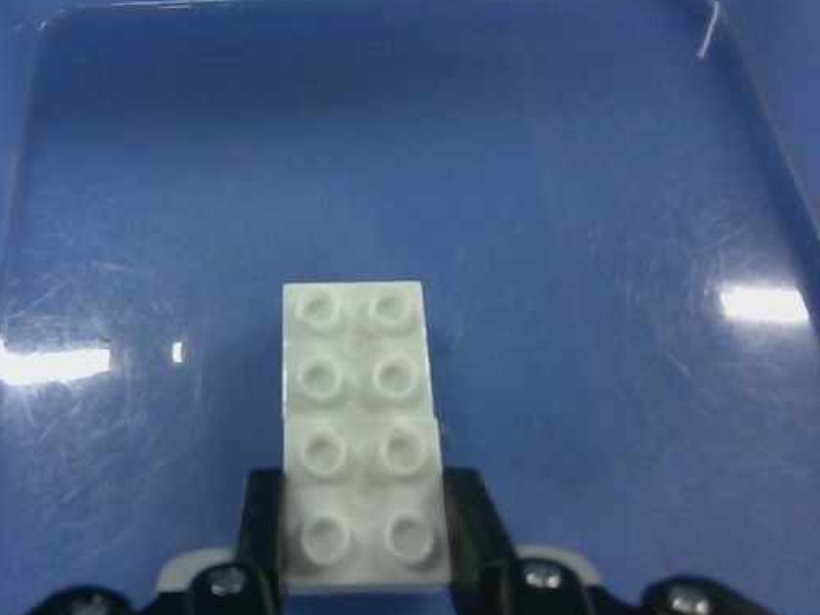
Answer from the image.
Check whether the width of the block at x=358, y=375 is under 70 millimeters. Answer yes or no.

yes

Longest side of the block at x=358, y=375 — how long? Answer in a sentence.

The overall length of the block at x=358, y=375 works out to 64 millimeters.

